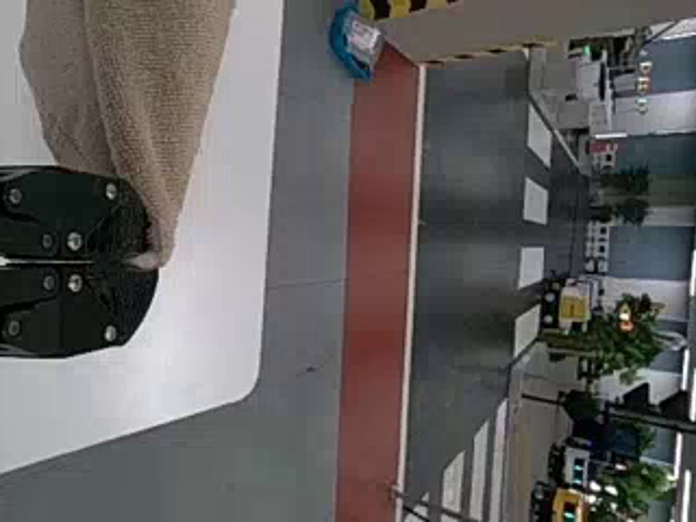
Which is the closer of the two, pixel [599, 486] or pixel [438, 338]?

pixel [438, 338]

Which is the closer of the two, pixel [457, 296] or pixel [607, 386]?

pixel [457, 296]

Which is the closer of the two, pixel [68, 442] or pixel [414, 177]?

pixel [68, 442]

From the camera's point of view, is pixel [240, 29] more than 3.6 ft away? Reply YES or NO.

NO

